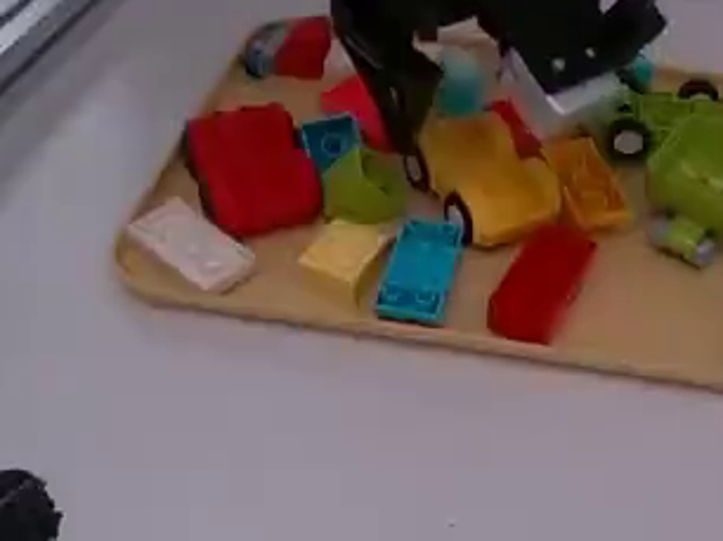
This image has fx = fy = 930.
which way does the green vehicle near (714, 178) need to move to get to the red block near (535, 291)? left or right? left
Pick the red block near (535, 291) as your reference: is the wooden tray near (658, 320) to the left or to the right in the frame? right
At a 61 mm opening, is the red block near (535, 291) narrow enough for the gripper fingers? yes
